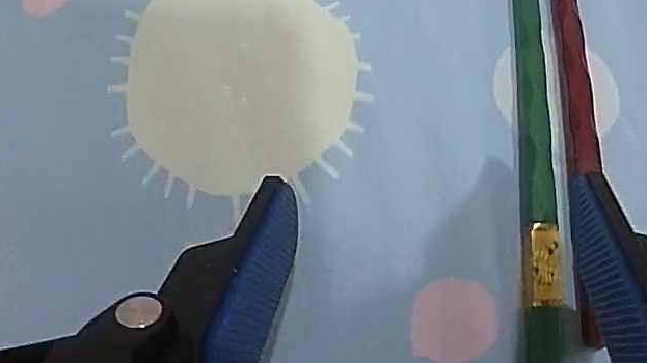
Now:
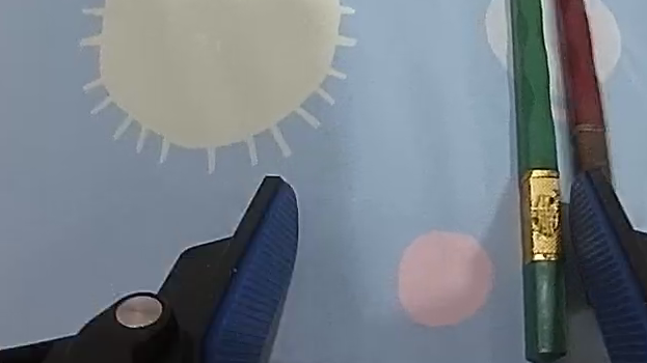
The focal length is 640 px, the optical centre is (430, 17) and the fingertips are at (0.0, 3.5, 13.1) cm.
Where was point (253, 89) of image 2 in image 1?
[276, 141]
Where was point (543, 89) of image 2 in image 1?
[546, 146]
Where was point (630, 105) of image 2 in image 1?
[627, 160]
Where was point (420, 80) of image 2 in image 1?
[431, 136]
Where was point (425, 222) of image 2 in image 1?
[435, 269]
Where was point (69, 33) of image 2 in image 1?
[95, 81]
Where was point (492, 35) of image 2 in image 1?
[499, 95]
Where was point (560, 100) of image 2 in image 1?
[561, 155]
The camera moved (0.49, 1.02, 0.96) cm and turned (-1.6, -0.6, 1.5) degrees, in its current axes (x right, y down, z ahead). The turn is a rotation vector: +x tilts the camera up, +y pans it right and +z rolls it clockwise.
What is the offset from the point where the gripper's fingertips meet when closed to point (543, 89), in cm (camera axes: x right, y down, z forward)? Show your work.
In image 1: (546, 146)
Lens distortion: small
Corrected for the turn = (546, 146) rotated by (1.6, 0.6, -1.5) degrees = (555, 125)
Shift in y = 125 - 89 = 36 px
Pixels from centre = 125 - 17 = 108 px
Depth = (focal length * move down - pixels from centre * move ahead) / shift = (640 * 1.02 - 108 * 0.96) / 36 = (652.8 - 103.68) / 36 = 549.12 / 36 = 15.3 cm
Right of the camera = (x - centre x) * depth / focal length = (543 - 430) * 15.3 / 640 = 2.7 cm
Down from the camera = (y - centre y) * depth / focal length = (89 - 17) * 15.3 / 640 = 1.7 cm
Offset = (right, down, depth) - fingertips = (2.7, 1.7, 15.3) - (0.0, 3.5, 13.1) = (2.7, -1.8, 2.2) cm
Between the fingers? no
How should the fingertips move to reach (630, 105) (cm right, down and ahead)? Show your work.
In image 1: (627, 160)
Lens distortion: too large to triangulate
Depth by eye ≈ 14.5 cm
Right of the camera ≈ 4.7 cm
Down from the camera ≈ 2.1 cm
Offset = (right, down, depth) - fingertips = (4.7, 2.1, 14.5) - (0.0, 3.5, 13.1) = (4.7, -1.4, 1.4) cm
Between the fingers? no
